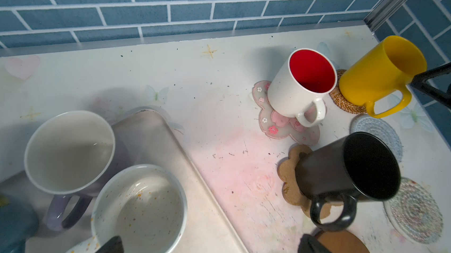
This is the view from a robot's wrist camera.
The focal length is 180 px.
the brown paw-print coaster located at <294, 197> approach depth from the jaw tips (cm) = 15.8
left or right from the gripper to the pink flower coaster located at <279, 126> = right
the brown paw-print coaster located at <294, 197> horizontal side vs hand = right
